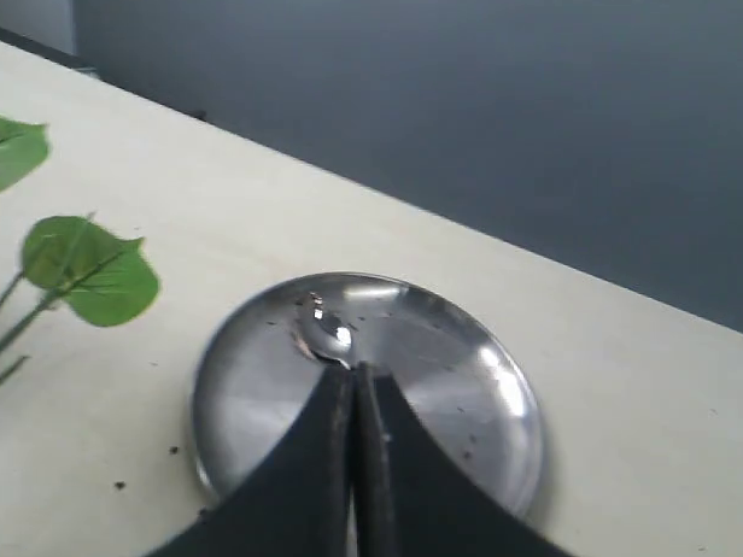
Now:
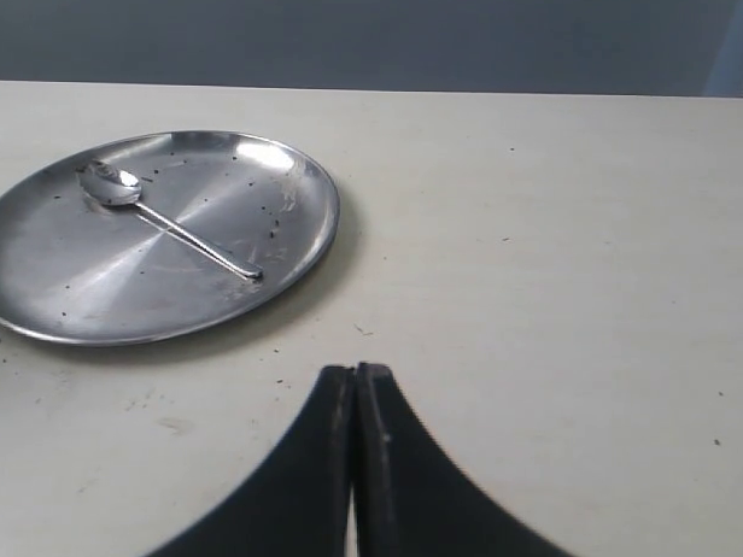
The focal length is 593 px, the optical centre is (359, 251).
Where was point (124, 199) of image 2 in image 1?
[334, 354]
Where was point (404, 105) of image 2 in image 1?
[603, 301]
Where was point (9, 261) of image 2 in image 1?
[226, 400]
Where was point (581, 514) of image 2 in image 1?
out of view
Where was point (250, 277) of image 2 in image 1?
hidden
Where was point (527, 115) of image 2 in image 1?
[730, 361]
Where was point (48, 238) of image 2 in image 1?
[261, 378]
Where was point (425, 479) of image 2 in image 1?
on the gripper
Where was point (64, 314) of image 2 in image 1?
hidden
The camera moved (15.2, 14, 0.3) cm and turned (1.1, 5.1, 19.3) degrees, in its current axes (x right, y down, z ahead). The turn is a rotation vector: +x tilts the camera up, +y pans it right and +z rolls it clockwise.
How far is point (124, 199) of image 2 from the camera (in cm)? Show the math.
Match in image 1: (334, 354)
Lens distortion: small
Corrected for the turn = (334, 354) rotated by (-1.1, -5.1, -19.3) degrees = (319, 377)
Shift in x = 319 - 124 = 195 px
Pixels from centre = 319 - 359 = -40 px
Depth = (focal length * move right - pixels from centre * move ahead) / shift = (593 * 15.2 - (-40) * 0.3) / 195 = (9013.6 - (-12)) / 195 = 9025.6 / 195 = 46.3 cm
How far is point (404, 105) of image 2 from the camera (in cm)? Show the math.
Match in image 1: (603, 301)
Lens distortion: small
Corrected for the turn = (603, 301) rotated by (-1.1, -5.1, -19.3) degrees = (549, 238)
Shift in x = 549 - 404 = 145 px
Pixels from centre = 549 - 359 = 190 px
Depth = (focal length * move right - pixels from centre * move ahead) / shift = (593 * 15.2 - 190 * 0.3) / 145 = (9013.6 - 57) / 145 = 8956.6 / 145 = 61.8 cm
